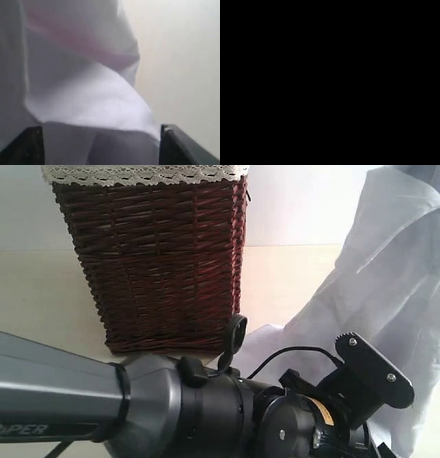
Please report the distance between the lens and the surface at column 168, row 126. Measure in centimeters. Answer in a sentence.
Along the camera's viewing axis, the surface at column 168, row 126 is 11.5 centimeters out.
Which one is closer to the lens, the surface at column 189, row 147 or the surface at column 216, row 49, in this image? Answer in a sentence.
From the camera's viewpoint, the closer of the surface at column 189, row 147 and the surface at column 216, row 49 is the surface at column 189, row 147.
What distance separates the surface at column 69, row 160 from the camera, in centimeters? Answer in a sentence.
The z-distance from the camera to the surface at column 69, row 160 is 15.0 centimeters.
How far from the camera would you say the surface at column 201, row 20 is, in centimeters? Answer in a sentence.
The surface at column 201, row 20 is at a depth of 21.8 centimeters.
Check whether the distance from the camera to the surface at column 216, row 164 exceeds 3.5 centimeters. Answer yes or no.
yes
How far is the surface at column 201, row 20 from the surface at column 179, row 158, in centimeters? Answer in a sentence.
The Euclidean distance from the surface at column 201, row 20 to the surface at column 179, row 158 measures 15.0 centimeters.
